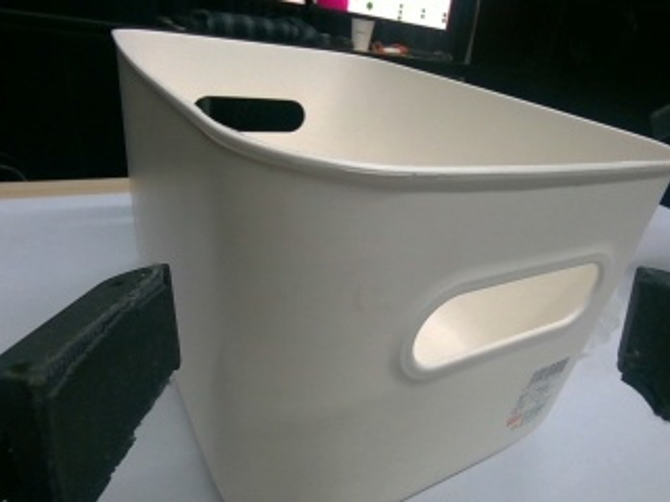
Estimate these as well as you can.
**Question:** Is the camera more than 20 cm away from the white plastic bin at pixel (386,260)?
(A) Yes (B) No
**Answer:** B

**Question:** how far away is the surface at (120,241) from the camera in this shot
(A) 35.9 cm (B) 22.2 cm
**Answer:** A

**Question:** Estimate the distance between the camera and the surface at (266,450).
(A) 14.1 cm (B) 8.7 cm
**Answer:** A

**Question:** I'm trying to tell which is farther from the camera, the surface at (426,243) or the surface at (160,103).
(A) the surface at (426,243) (B) the surface at (160,103)
**Answer:** B

**Question:** I want to know how far the surface at (436,51) is from the camera.
(A) 112.2 cm (B) 165.8 cm (C) 76.0 cm (D) 245.0 cm
**Answer:** B

**Question:** Could you work out the distance between the surface at (436,51) and the white plastic bin at pixel (386,260)?
(A) 251.6 cm (B) 175.1 cm
**Answer:** B

**Question:** What's the z-distance of the surface at (294,65) from the camera?
(A) 55.7 cm (B) 33.7 cm
**Answer:** B

**Question:** Give the depth of the surface at (204,402) relative to the camera.
(A) 25.3 cm (B) 17.3 cm
**Answer:** B

